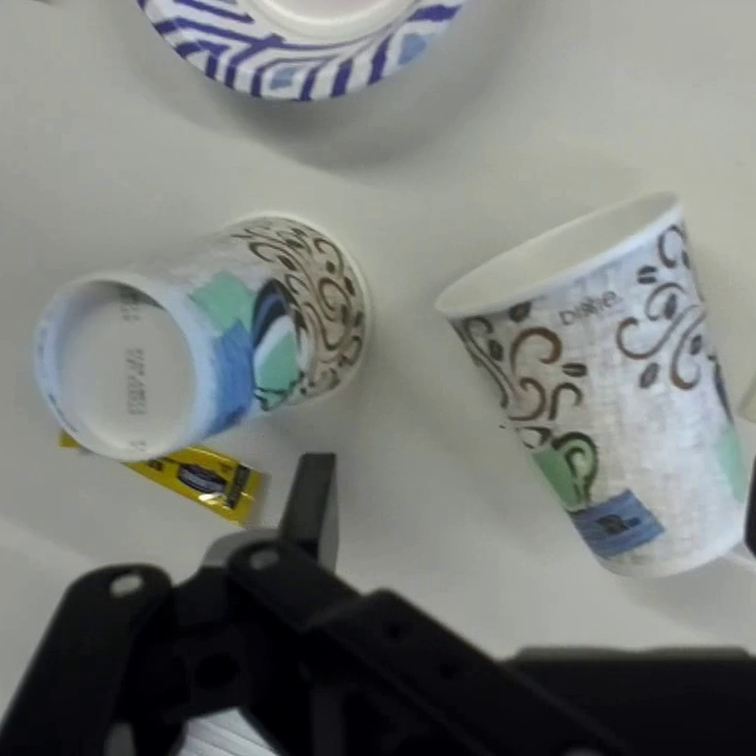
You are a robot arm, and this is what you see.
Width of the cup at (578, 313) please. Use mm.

To grasp the cup at (578, 313), the gripper must open about 67 millimetres.

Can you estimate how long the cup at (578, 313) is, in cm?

Lengthwise, the cup at (578, 313) comes in at around 13.3 centimetres.

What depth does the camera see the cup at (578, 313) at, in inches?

The z-distance from the camera to the cup at (578, 313) is 8.9 inches.

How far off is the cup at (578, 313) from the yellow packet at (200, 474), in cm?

Measured in 3D, the distance from the yellow packet at (200, 474) to the cup at (578, 313) is 21.9 centimetres.

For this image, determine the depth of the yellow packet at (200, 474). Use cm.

Measured from the camera, the yellow packet at (200, 474) is 37.2 centimetres away.

